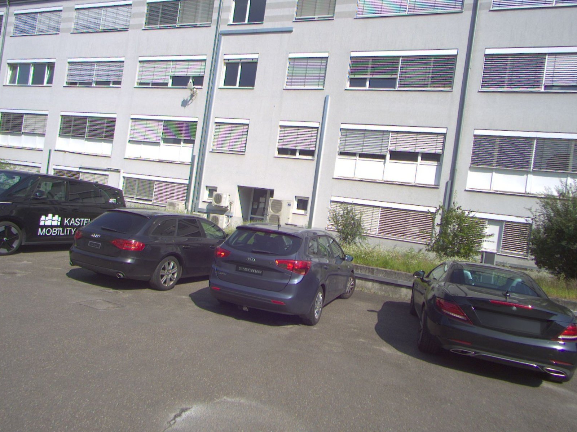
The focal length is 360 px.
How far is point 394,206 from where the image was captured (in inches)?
577

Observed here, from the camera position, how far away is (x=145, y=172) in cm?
1876

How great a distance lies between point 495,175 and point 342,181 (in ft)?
19.3

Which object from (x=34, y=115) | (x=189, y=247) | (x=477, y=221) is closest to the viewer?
(x=189, y=247)

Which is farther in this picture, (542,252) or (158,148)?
(158,148)

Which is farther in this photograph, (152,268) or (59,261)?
(59,261)

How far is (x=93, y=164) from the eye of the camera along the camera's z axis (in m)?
20.0

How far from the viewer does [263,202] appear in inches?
803

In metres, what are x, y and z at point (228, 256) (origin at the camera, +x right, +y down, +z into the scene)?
(-0.90, 0.60, 5.35)

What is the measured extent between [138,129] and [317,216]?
35.9 feet

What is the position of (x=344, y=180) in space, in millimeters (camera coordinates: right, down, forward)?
(2413, -1445, 15347)

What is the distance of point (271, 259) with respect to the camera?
511 cm

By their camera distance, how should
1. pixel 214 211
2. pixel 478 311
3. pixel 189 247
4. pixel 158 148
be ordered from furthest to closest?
pixel 158 148, pixel 214 211, pixel 189 247, pixel 478 311

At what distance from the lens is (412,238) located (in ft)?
47.5

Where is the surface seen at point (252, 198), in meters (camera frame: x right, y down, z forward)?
(-1.87, -0.88, 18.55)

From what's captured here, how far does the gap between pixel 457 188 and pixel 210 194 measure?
11.1m

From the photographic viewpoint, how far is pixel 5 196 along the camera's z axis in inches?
302

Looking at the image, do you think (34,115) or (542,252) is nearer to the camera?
(542,252)

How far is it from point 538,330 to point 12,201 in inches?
388

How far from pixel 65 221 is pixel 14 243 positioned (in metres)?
1.33

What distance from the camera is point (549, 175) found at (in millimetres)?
13103

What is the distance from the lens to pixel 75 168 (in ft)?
66.9

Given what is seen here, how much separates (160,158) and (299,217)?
834cm
